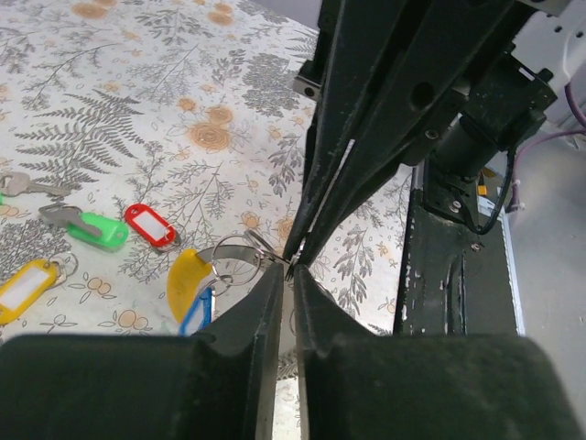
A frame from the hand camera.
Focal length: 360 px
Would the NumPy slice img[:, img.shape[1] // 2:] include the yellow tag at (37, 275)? No
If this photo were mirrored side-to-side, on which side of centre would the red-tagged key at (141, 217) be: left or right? Right
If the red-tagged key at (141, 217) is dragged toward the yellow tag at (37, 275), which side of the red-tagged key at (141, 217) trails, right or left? Right
